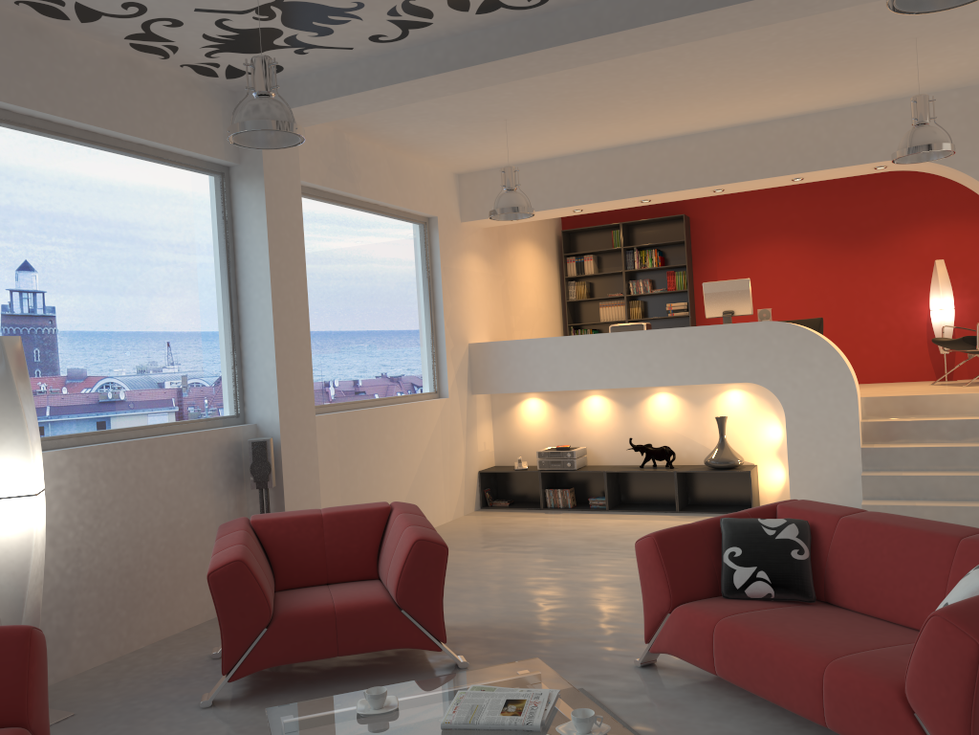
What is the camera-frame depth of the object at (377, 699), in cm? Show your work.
Opposite edges: (357, 702), (398, 702)
Physical span across the view ≈ 14.9 cm
Apparent span = 398 - 357 = 41 px
Focal length ≈ 850 px
Distance = focal length * physical span / apparent span = 850 * 14.9 / 41 = 308.9 cm
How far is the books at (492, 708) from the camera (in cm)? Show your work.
Opposite edges: (448, 707), (551, 710)
Physical span across the view ≈ 36.2 cm
Apparent span = sqrt((551 - 448)^2 + (710 - 707)^2) = 103 px
Distance = focal length * physical span / apparent span = 850 * 36.2 / 103 = 298.7 cm
